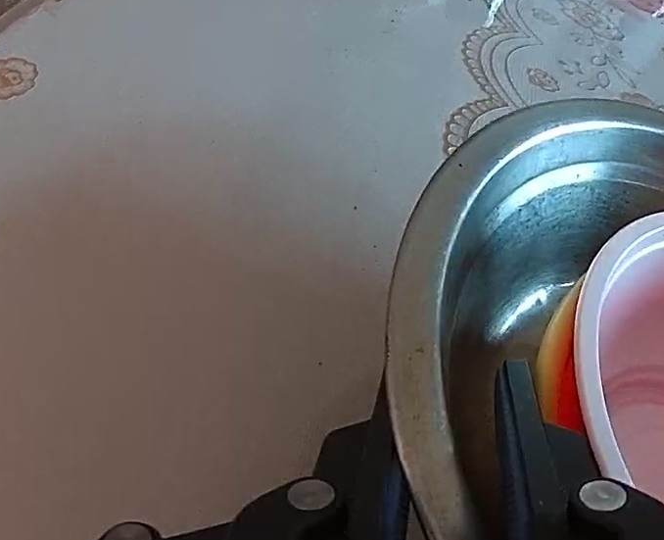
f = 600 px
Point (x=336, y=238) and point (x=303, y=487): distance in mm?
121 millimetres
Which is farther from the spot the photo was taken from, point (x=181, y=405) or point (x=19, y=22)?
point (x=19, y=22)
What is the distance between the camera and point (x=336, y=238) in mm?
196 millimetres
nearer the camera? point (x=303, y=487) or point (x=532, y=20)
point (x=303, y=487)
